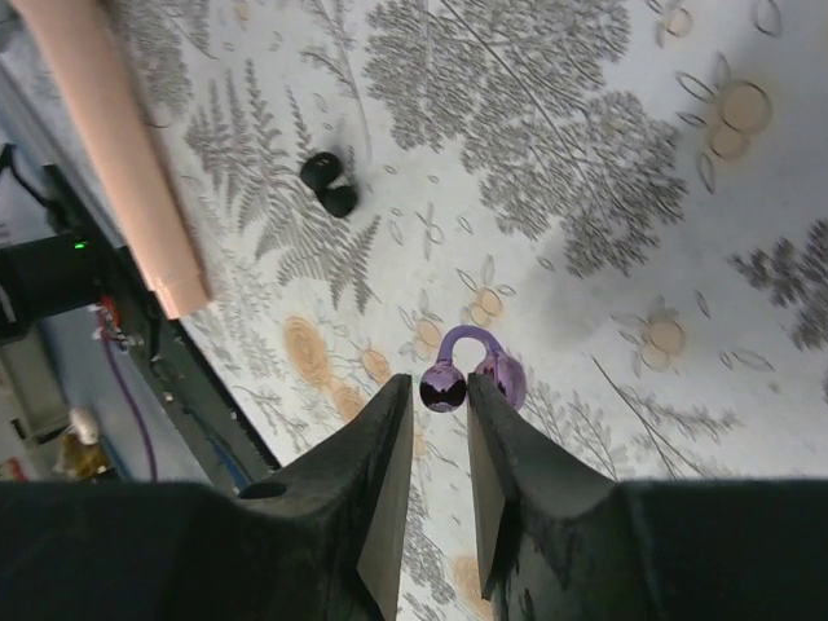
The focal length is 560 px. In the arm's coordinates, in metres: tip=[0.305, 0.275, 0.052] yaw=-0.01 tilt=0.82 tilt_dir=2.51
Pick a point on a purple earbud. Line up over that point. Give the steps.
Purple earbud: at (443, 391)
Spot straight below the gripper: (439, 385)
Error right in the image ≈ 0.003 m
Error up in the image ≈ -0.001 m
Image right, in the arm's axes = (cos(yaw), sin(yaw)) = (cos(-0.01), sin(-0.01)) = (1.000, -0.010)
Image up, in the arm's axes = (-sin(yaw), cos(yaw)) = (0.010, 1.000)
Move = error right × image right + error up × image up = 0.003 × (1.000, -0.010) + (-0.001) × (0.010, 1.000) = (0.003, -0.001) m
Goal = tip + move = (0.305, 0.275) + (0.003, -0.001) = (0.308, 0.274) m
Distance to move = √(0.003² + (-0.001)²) = 0.003 m
Lined up before the move (within 0.02 m)? 0.003 < 0.02, so yes
